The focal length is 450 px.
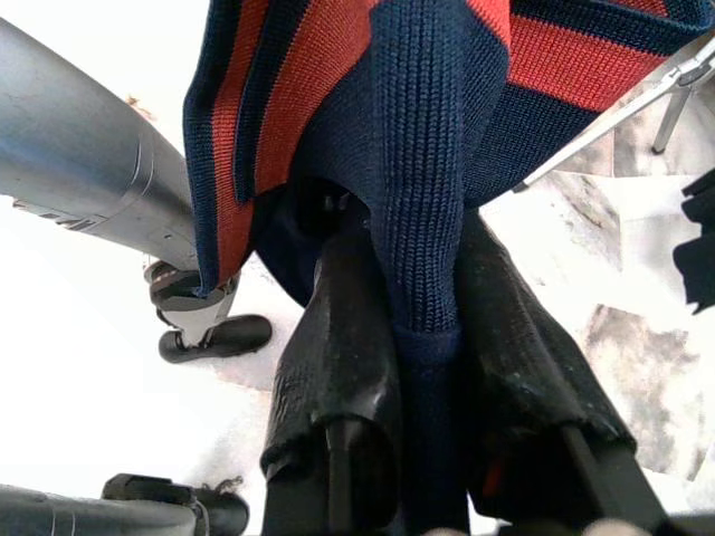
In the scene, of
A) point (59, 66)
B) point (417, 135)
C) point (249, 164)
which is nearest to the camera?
point (417, 135)

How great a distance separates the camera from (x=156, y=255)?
35.7 centimetres

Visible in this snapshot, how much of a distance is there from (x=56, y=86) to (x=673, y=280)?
42.54 inches

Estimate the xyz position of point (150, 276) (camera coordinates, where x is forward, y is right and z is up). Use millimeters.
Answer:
(425, -198, -12)

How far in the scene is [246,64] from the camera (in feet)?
0.249

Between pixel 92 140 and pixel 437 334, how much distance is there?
250 mm

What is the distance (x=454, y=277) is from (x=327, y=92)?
0.038 meters

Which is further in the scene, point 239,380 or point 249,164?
point 239,380

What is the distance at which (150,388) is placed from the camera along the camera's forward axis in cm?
69.7

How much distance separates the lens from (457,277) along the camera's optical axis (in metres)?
0.067

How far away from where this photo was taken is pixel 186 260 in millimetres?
381

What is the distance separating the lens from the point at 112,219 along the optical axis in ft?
0.937

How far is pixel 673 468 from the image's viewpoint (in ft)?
2.644

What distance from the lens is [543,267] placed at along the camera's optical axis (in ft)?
2.973

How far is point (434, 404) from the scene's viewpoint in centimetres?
6.0

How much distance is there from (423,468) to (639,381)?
3.180 feet

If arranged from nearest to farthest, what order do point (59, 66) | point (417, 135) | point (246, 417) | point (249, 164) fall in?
point (417, 135)
point (249, 164)
point (59, 66)
point (246, 417)

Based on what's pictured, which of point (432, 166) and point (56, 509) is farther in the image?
point (56, 509)

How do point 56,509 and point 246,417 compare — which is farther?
point 246,417

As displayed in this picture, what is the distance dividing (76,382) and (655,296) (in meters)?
1.074

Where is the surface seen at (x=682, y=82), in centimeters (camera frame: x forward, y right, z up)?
(80.7, 58.0, 32.8)

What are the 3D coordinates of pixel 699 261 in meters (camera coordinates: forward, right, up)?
(0.797, 0.605, 0.004)
